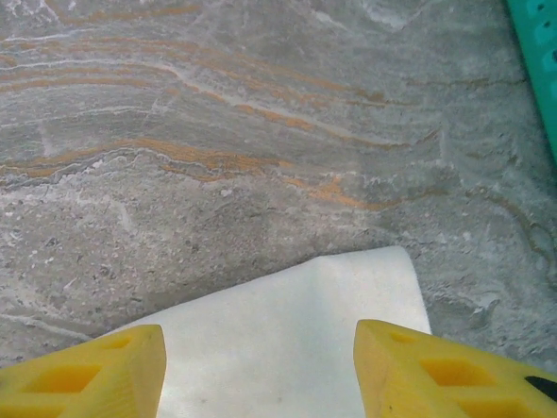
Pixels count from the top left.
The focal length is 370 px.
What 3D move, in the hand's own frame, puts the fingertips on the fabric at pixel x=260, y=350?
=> right by 0.1 cm, down by 3.9 cm, forward by 3.2 cm
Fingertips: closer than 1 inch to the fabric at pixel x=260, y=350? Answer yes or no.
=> no
